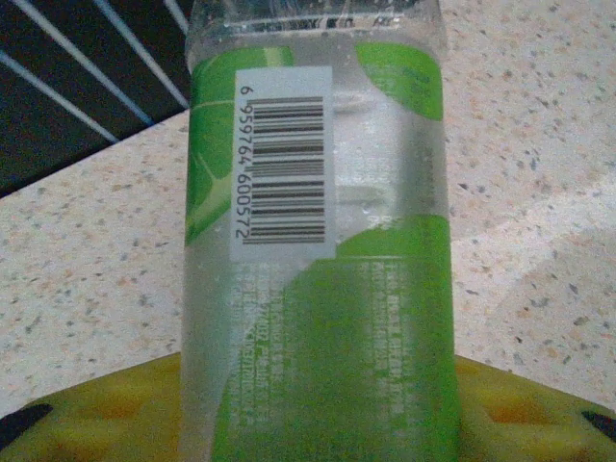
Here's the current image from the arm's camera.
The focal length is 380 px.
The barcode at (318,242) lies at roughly 6 cm from the camera.
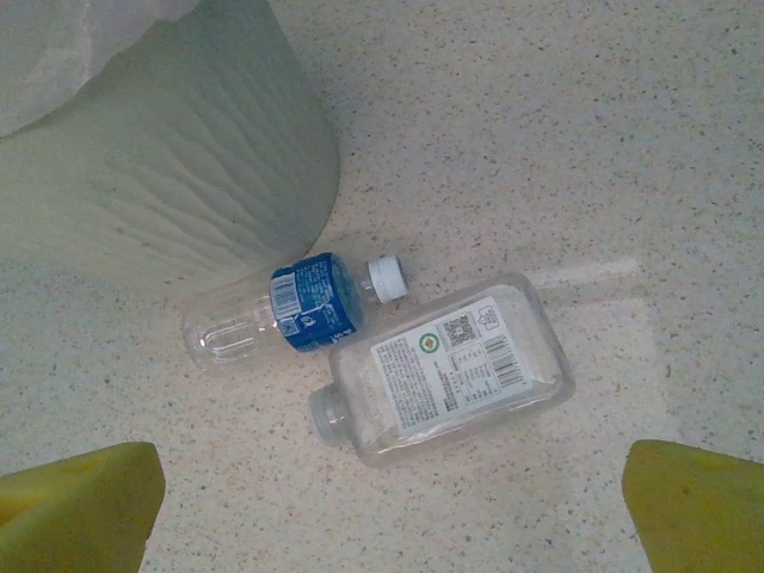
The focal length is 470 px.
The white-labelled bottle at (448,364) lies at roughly 29 cm from the camera.
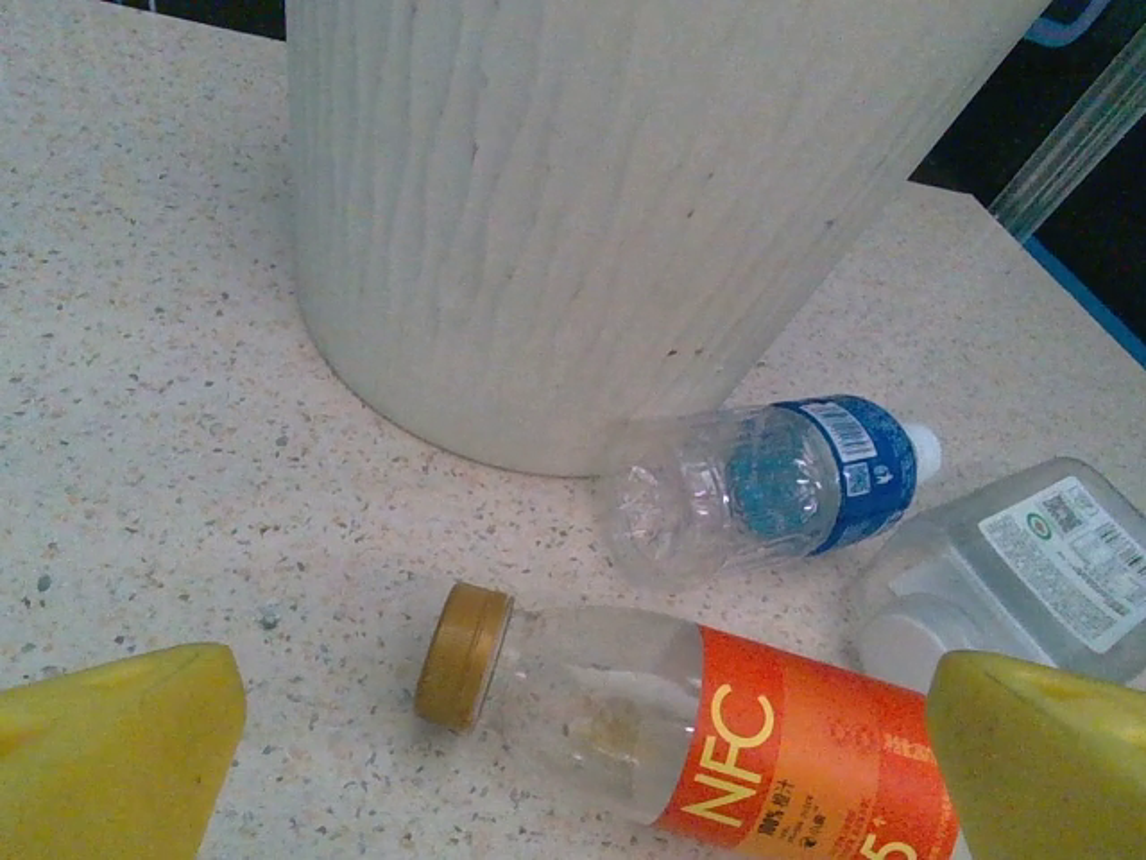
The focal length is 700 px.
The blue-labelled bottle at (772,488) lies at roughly 25 cm from the camera.
